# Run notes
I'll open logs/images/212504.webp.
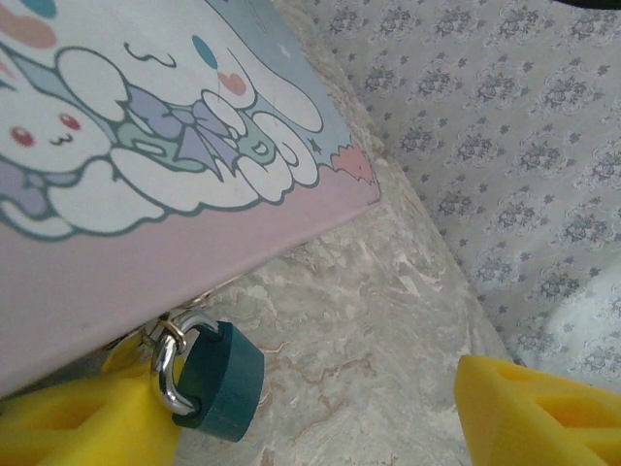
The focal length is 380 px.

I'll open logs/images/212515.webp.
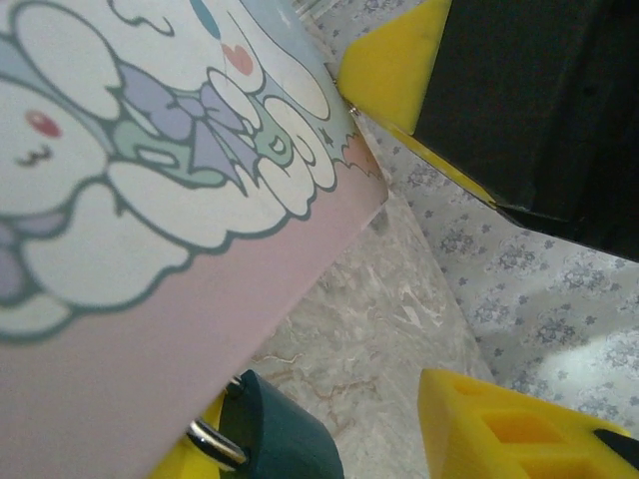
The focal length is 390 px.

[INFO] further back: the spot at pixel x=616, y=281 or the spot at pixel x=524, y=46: The spot at pixel x=616, y=281.
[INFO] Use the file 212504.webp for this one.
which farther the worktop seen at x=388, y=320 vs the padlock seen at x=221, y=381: The worktop.
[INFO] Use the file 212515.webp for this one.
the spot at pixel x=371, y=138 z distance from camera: 0.638 metres.
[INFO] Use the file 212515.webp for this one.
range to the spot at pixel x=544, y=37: 0.086 metres.
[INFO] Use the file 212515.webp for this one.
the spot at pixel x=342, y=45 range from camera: 0.667 metres.
